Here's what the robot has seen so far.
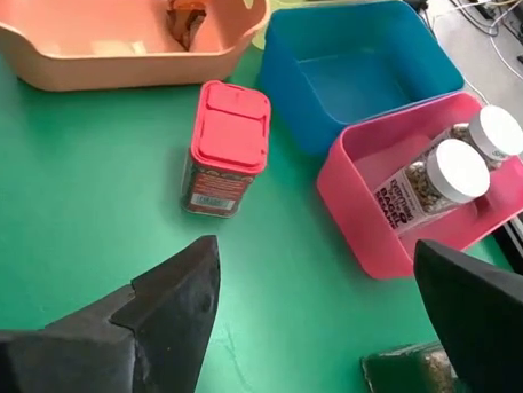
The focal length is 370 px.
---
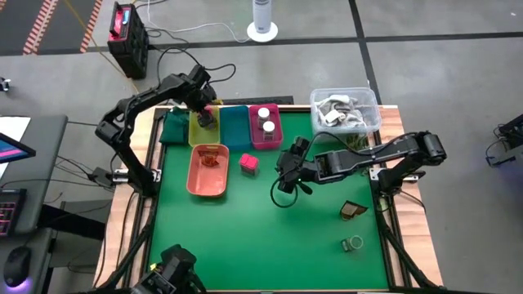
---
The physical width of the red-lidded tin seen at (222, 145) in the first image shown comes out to 48 millimetres.
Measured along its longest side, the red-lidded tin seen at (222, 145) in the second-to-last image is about 100 millimetres.
